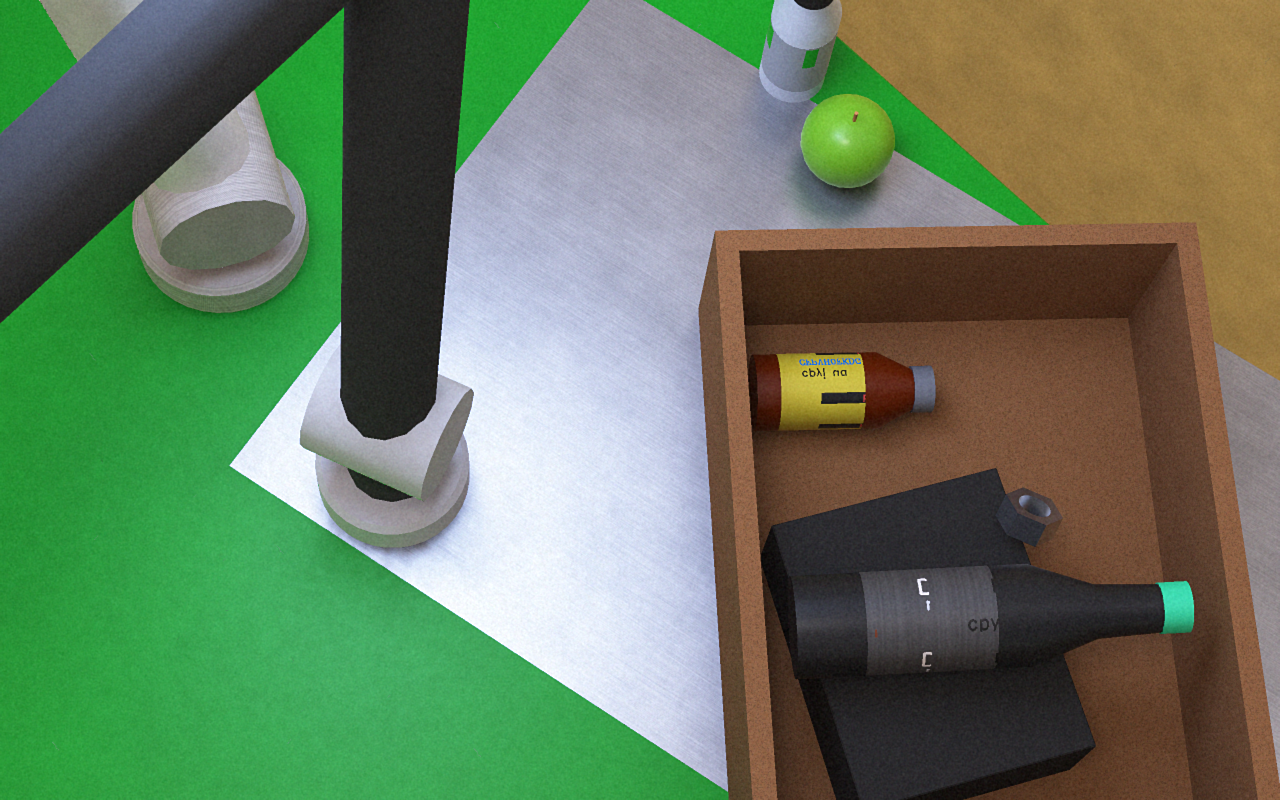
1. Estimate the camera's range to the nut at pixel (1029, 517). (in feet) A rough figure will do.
approximately 5 feet
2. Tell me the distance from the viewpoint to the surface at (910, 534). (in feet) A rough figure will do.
approximately 5 feet
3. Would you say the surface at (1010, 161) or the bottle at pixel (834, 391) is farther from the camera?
the surface at (1010, 161)
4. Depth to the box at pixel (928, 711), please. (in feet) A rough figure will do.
approximately 4 feet
